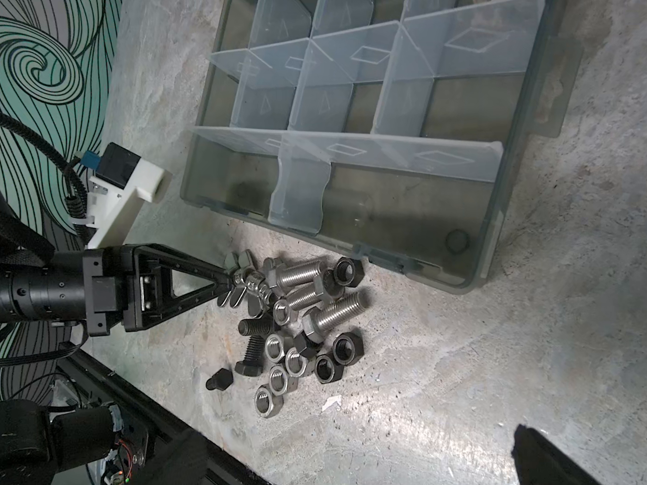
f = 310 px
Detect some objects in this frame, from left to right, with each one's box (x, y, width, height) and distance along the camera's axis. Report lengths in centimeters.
1. black bolt: [205, 368, 28, 23]; 30.9 cm
2. black bolt: [234, 335, 30, 41]; 28.1 cm
3. black bolt: [238, 312, 37, 26]; 27.7 cm
4. black hex nut: [294, 331, 28, 28]; 24.1 cm
5. silver metal bolt: [302, 292, 66, 52]; 23.9 cm
6. black hex nut: [315, 354, 30, 30]; 24.8 cm
7. black hex nut: [332, 332, 32, 34]; 24.2 cm
8. black hex nut: [333, 257, 32, 31]; 24.8 cm

